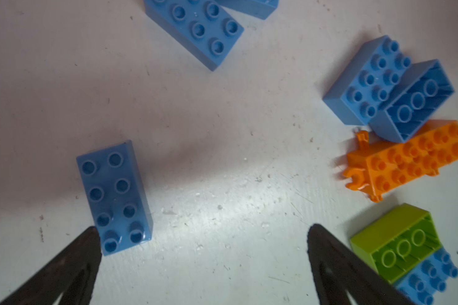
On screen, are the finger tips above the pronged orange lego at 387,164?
No
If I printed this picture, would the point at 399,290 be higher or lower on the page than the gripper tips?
Lower
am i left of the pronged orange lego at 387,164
Yes
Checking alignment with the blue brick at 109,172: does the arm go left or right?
Left
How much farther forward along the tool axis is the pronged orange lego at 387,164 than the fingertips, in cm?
6.9 cm
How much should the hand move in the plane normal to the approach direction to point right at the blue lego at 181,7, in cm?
Left 1.2 cm; up 8.9 cm
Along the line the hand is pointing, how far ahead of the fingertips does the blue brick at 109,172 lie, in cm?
4.3 cm
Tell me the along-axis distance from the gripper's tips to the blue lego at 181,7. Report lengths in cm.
8.9 cm
